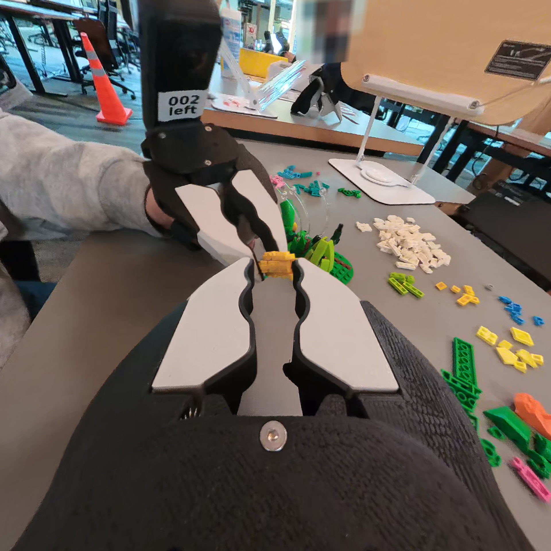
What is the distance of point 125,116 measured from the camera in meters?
2.55

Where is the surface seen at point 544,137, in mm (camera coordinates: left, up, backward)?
(-1837, 941, -1580)

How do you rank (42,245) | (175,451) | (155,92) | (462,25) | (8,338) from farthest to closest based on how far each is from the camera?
(42,245)
(462,25)
(8,338)
(155,92)
(175,451)

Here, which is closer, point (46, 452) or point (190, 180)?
point (46, 452)

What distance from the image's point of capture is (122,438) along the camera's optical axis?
5.3 centimetres

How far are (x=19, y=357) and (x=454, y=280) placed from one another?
17.38 inches

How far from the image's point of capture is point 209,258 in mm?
259

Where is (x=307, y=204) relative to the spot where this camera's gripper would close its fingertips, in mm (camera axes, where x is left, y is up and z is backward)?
(-56, 113, -248)

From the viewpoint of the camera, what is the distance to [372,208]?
42.2cm

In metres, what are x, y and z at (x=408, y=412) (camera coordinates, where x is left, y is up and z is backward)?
(-0.033, -0.034, -0.058)

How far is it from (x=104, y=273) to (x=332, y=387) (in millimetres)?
238

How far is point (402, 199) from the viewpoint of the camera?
0.47 meters

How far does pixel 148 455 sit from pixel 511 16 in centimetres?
62.8

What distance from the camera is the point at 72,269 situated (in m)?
0.22

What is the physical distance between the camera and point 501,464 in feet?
0.52

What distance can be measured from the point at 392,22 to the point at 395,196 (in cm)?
29.6

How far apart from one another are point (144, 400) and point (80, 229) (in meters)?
0.30

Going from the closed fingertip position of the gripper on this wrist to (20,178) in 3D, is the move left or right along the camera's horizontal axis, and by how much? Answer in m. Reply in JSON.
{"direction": "left", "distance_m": 0.261}

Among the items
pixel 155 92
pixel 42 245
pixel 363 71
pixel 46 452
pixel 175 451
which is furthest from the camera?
pixel 42 245

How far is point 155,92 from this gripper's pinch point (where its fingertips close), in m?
0.14

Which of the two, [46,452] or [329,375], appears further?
[46,452]

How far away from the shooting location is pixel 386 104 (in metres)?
2.48

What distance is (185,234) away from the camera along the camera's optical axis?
0.18 metres

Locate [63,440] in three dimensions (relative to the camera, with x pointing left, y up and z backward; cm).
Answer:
(12.1, -9.4, -13.2)

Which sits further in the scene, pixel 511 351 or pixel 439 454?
pixel 511 351

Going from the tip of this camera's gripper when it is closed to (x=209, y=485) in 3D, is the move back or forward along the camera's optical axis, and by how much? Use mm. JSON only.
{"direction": "back", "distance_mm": 102}

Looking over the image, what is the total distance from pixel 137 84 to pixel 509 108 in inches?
204.03
